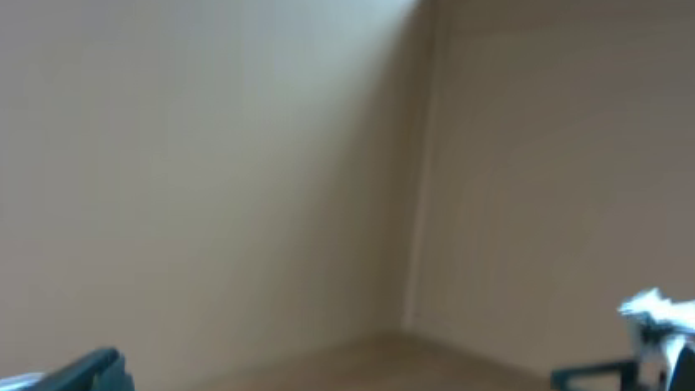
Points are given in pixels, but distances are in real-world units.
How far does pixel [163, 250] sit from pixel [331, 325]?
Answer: That's roughly 38.5 cm.
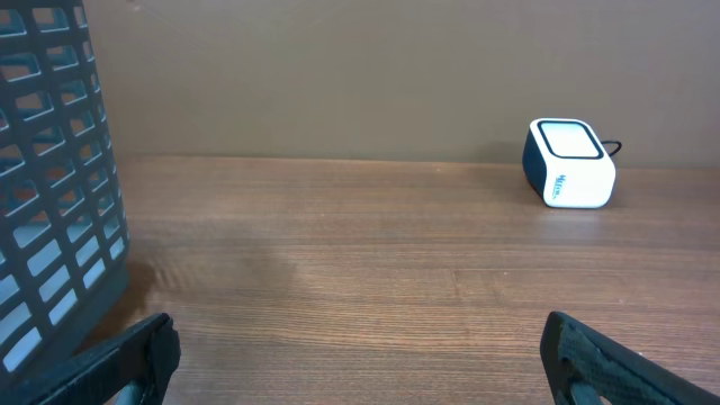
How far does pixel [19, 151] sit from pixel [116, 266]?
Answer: That's roughly 13.5 cm.
